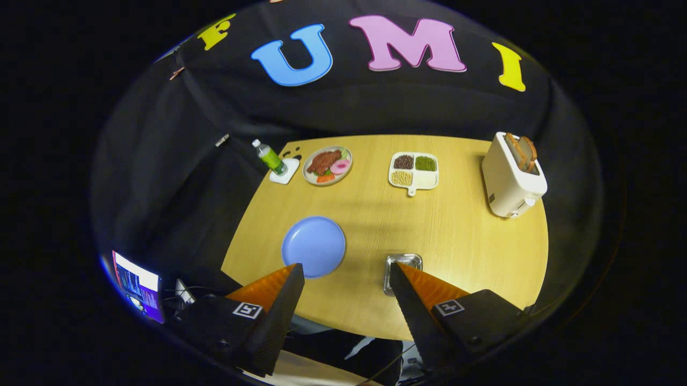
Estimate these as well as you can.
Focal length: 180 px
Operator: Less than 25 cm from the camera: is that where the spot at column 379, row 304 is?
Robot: No.
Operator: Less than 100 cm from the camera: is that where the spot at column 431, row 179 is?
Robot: Yes.
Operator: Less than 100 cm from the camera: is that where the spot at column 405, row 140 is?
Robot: Yes.
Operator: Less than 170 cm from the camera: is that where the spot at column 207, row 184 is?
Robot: Yes.
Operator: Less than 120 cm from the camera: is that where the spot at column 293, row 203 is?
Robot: Yes.
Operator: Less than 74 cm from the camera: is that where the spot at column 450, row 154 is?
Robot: Yes.
